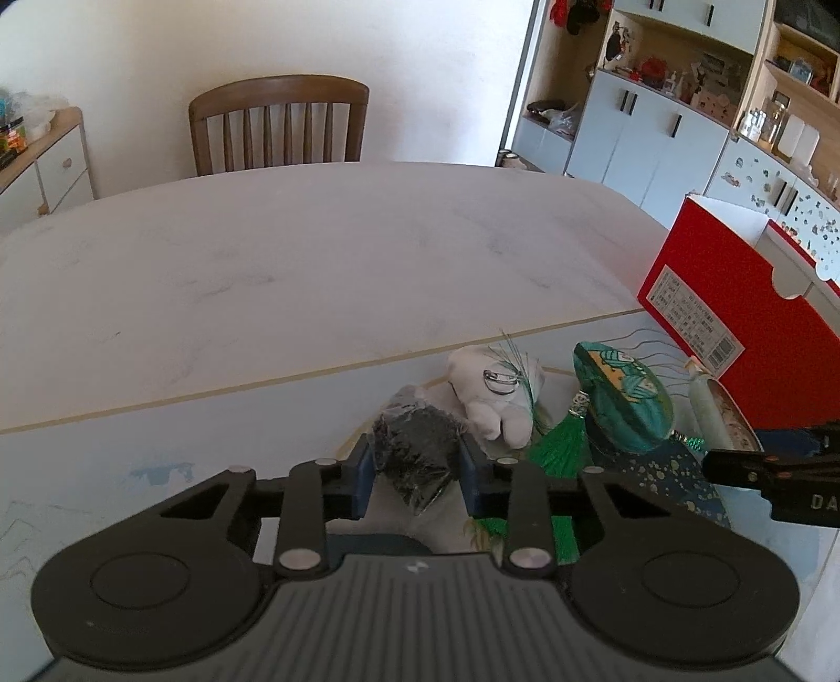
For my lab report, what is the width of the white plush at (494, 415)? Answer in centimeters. 3.1 centimeters or so.
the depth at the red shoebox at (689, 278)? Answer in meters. Maybe 0.257 meters.
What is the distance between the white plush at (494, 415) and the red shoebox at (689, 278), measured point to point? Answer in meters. My estimate is 0.216 meters.
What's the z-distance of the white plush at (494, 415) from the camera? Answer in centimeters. Close to 18.4 centimeters.
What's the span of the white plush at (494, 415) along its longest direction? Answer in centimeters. Looks like 5.9 centimeters.
